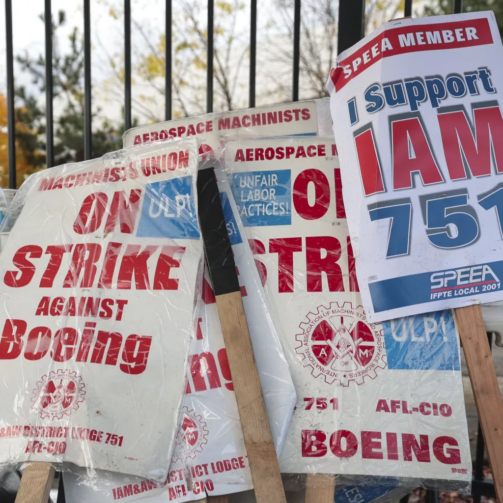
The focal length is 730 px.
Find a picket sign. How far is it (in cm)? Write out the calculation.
Pixel: (239, 125)
Edges: (122, 137), (329, 114)
Apparent span = sqrt((329 - 122)^2 + (137 - 114)^2) = 208 px
True span ≈ 37.3 cm
Distance from the camera = focal length * true span / apparent span = 730 * 37.3 / 208 = 130.9 cm
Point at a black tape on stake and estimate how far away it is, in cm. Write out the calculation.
Pixel: (215, 235)
Edges: (203, 170), (226, 293)
Apparent span = sqrt((226 - 203)^2 + (293 - 170)^2) = 125 px
True span ≈ 20.1 cm
Distance from the camera = focal length * true span / apparent span = 730 * 20.1 / 125 = 117.4 cm
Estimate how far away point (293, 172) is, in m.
1.218
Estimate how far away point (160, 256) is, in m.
1.195
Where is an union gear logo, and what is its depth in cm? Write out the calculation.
Pixel: (341, 344)
Edges: (299, 325), (385, 365)
Apparent span = sqrt((385 - 299)^2 + (365 - 325)^2) = 95 px
True span ≈ 14.9 cm
Distance from the camera = focal length * true span / apparent span = 730 * 14.9 / 95 = 114.5 cm
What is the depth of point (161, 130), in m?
1.357
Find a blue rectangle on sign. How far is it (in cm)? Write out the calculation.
Pixel: (422, 342)
Edges: (384, 341), (457, 342)
Apparent span = sqrt((457 - 384)^2 + (342 - 341)^2) = 73 px
True span ≈ 11.1 cm
Distance from the camera = focal length * true span / apparent span = 730 * 11.1 / 73 = 111.0 cm
